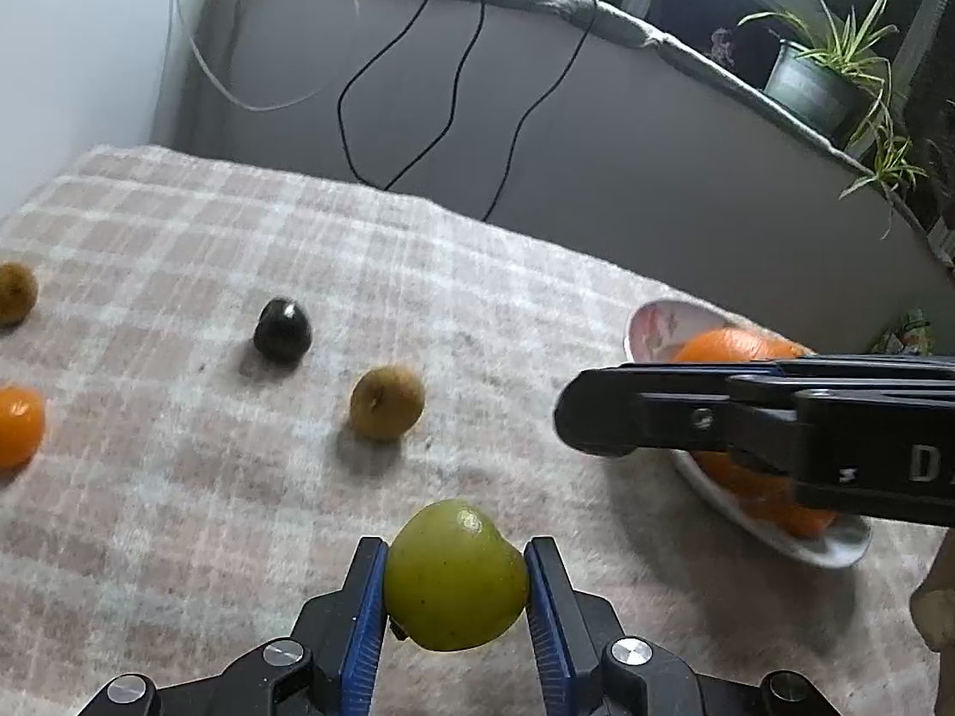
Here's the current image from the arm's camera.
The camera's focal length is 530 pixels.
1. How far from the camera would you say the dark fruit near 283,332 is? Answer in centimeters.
19.4 cm
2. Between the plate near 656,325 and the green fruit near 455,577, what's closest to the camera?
the green fruit
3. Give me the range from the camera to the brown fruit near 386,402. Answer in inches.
7.2 in
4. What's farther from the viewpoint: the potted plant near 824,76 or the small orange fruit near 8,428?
the potted plant
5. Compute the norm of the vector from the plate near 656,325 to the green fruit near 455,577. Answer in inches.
8.6 in
